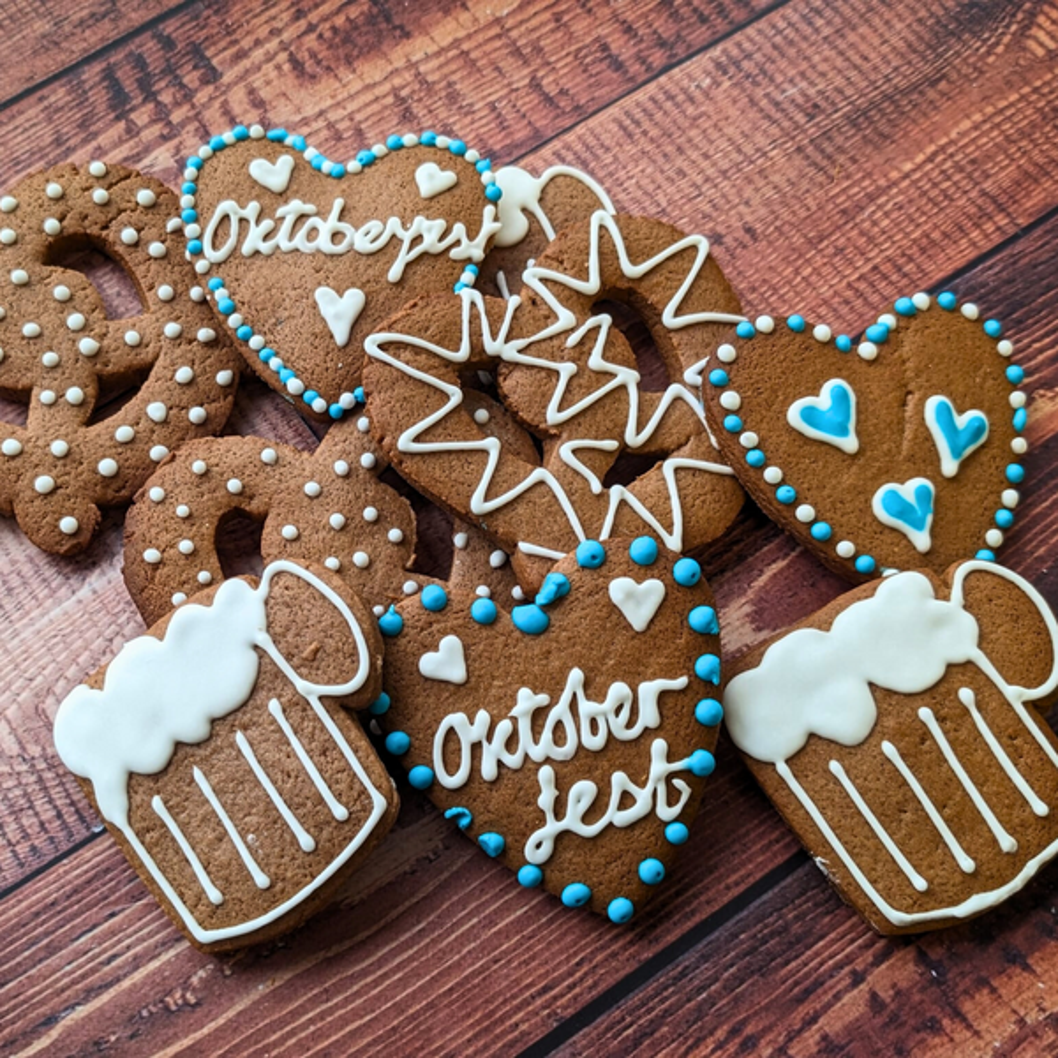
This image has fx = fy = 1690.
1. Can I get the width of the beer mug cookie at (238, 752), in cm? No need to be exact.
7 centimeters
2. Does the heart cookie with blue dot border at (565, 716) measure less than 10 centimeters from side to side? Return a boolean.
True
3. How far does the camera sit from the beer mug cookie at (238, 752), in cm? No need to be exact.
37 centimeters
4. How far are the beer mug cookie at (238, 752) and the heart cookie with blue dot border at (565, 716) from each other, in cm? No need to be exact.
7 centimeters
